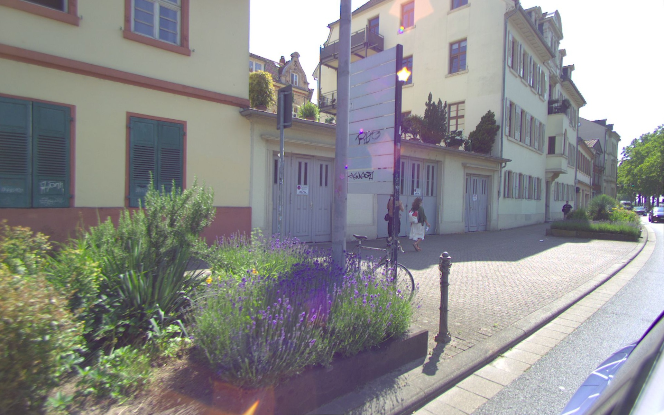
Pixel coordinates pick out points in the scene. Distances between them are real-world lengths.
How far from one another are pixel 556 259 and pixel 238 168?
28.8ft

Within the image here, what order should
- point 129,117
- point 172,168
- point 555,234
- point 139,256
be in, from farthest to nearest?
point 555,234
point 172,168
point 129,117
point 139,256

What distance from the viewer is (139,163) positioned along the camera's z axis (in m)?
7.83

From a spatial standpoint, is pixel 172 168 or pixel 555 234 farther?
pixel 555 234

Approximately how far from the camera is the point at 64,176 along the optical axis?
698cm

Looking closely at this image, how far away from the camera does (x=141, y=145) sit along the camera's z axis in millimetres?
7878

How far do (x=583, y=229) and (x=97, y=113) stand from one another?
19.0 meters

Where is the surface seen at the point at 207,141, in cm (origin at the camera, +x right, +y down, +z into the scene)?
(-312, -155, 890)

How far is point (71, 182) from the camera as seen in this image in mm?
7075

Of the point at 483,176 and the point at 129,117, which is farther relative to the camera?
the point at 483,176

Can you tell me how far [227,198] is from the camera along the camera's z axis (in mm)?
9288

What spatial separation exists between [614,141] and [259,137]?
73.9m

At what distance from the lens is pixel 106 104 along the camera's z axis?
7.44 meters

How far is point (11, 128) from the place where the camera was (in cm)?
638

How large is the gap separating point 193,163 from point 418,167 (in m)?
9.21

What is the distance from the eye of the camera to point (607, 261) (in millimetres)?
8826

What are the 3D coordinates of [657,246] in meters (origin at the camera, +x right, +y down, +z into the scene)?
(12.49, 1.57, 13.00)

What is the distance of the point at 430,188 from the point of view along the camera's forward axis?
1494 cm

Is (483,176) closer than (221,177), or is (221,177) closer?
(221,177)

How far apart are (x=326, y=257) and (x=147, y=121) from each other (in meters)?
5.24

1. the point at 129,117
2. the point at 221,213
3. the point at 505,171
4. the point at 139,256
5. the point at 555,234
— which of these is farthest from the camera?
the point at 505,171

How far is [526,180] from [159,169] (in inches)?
830

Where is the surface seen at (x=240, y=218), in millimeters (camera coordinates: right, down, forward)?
(-2408, 400, 9488)
